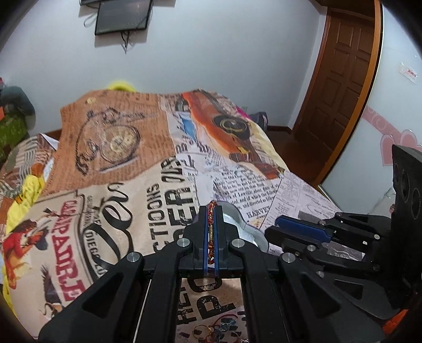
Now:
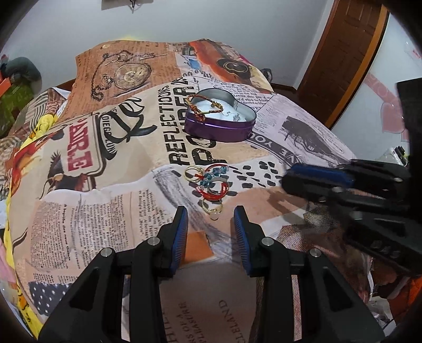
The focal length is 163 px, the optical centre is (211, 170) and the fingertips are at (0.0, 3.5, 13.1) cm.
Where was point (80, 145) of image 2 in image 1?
[69, 272]
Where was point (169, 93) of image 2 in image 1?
[160, 203]
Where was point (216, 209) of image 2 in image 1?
out of view
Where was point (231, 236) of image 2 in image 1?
out of view
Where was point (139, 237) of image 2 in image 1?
out of view
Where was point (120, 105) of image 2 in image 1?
[103, 209]
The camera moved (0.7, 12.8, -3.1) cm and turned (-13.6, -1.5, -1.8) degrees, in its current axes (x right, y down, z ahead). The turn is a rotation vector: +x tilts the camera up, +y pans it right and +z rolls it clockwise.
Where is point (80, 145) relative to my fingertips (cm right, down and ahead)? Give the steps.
Match in image 1: (69, 272)
Lens distortion: too large to triangulate
Depth ≈ 17.4 cm
Right of the camera ≈ -18.8 cm
Down from the camera ≈ -3.5 cm
From the fingertips = (right, down, depth) - fingertips = (-18.8, -3.5, 17.4) - (0.0, 3.5, 13.1) = (-18.8, -7.0, 4.3) cm
Between the fingers? no
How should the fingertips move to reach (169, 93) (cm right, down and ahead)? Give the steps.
Match in image 1: (160, 203)
Lens distortion: too large to triangulate
Depth ≈ 26.1 cm
Right of the camera ≈ -7.5 cm
Down from the camera ≈ -13.7 cm
From the fingertips = (right, down, depth) - fingertips = (-7.5, -13.7, 26.1) - (0.0, 3.5, 13.1) = (-7.5, -17.2, 13.0) cm
Between the fingers? no
